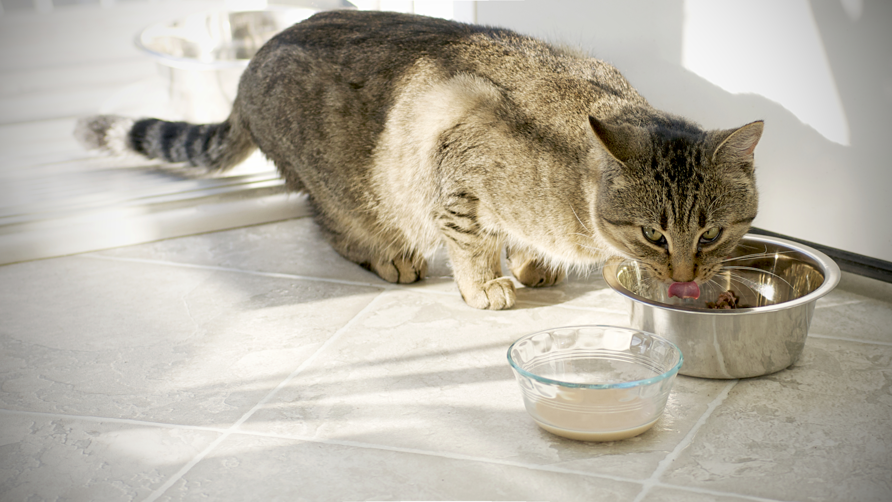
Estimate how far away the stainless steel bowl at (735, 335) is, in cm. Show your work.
Edges: (629, 316), (839, 279)
Actual size ≈ 15.3 cm
Size in pixels = √((839 - 629)² + (316 - 279)²) = 213 px
Focal length ≈ 1400 px
Distance = focal length × actual size / size in pixels = 1400 × 15.3 / 213 = 100.6 cm
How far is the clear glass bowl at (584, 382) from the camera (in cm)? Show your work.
Edges: (507, 358), (682, 358)
Actual size ≈ 11.9 cm
Size in pixels = 682 - 507 = 175 px
Distance = focal length × actual size / size in pixels = 1400 × 11.9 / 175 = 95.2 cm
